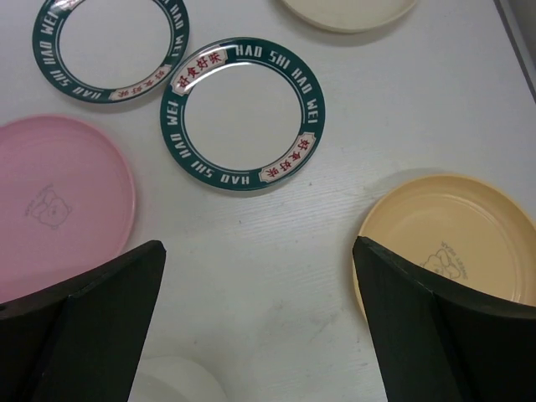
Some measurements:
Which side of the image centre has room free of the pink plate at [68, 194], left or right?
Options: left | right
=> right
If the robot kept only the right half of the image, would the part of the yellow plate at [450, 224] still be visible?
Options: yes | no
=> yes
